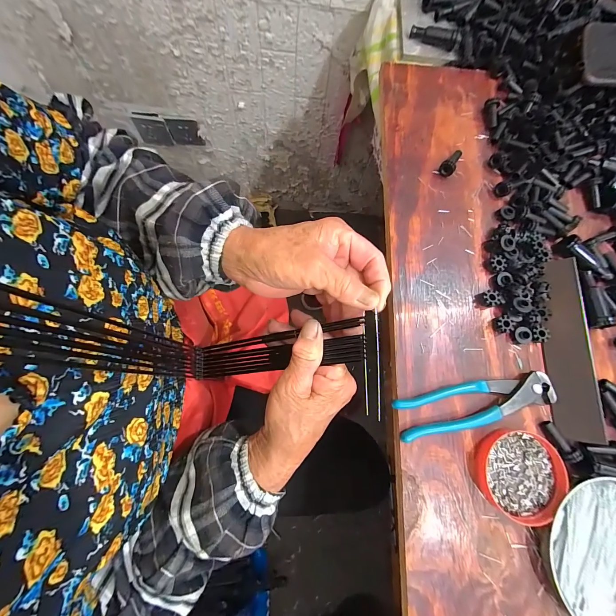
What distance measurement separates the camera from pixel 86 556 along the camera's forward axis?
0.17 metres

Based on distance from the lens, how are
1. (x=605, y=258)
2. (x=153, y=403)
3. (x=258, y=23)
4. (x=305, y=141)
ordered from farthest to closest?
(x=305, y=141), (x=258, y=23), (x=605, y=258), (x=153, y=403)

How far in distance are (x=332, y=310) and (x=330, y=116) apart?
715 millimetres

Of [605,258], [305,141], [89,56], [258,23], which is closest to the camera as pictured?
[605,258]

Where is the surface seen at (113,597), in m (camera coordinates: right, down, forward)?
(-0.144, 0.214, 0.210)

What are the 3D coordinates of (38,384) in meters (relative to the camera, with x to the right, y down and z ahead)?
(-0.151, 0.043, 0.160)

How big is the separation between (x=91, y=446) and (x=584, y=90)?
2.112 feet

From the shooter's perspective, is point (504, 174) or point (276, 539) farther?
point (276, 539)

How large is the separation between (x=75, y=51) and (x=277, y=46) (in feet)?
1.45

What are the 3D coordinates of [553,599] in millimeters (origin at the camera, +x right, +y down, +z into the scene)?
(227, 270, 263)

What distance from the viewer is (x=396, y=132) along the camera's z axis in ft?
1.22

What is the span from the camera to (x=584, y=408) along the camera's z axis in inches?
12.42

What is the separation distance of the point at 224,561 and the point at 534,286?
0.41 metres

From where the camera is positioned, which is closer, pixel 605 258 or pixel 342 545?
pixel 605 258

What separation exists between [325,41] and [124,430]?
761 millimetres

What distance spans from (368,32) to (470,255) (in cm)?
42.5

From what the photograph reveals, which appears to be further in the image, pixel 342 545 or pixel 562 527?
pixel 342 545

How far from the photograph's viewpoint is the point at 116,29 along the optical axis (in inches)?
22.73

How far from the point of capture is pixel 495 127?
0.37 m

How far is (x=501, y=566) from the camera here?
10.46 inches

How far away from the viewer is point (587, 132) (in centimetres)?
37.5

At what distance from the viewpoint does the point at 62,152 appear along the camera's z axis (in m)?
0.22

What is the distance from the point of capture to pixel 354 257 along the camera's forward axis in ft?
0.74
